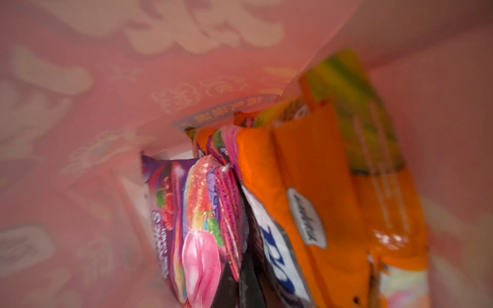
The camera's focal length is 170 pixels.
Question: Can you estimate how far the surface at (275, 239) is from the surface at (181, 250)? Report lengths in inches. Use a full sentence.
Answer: The segment joining the surface at (181, 250) and the surface at (275, 239) has a length of 2.8 in.

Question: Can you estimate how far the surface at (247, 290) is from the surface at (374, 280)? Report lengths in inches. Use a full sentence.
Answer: The segment joining the surface at (374, 280) and the surface at (247, 290) has a length of 2.1 in.

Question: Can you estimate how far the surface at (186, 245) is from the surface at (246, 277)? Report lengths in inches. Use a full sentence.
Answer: The segment joining the surface at (246, 277) and the surface at (186, 245) has a length of 2.0 in.

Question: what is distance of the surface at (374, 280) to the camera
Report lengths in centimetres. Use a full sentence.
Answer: From the lens, the surface at (374, 280) is about 7.1 cm away.

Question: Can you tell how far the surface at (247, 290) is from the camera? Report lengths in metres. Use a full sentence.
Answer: The distance from the camera to the surface at (247, 290) is 0.068 m.

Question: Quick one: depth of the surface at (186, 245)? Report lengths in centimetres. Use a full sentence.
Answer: The surface at (186, 245) lies at roughly 11.1 cm from the camera.

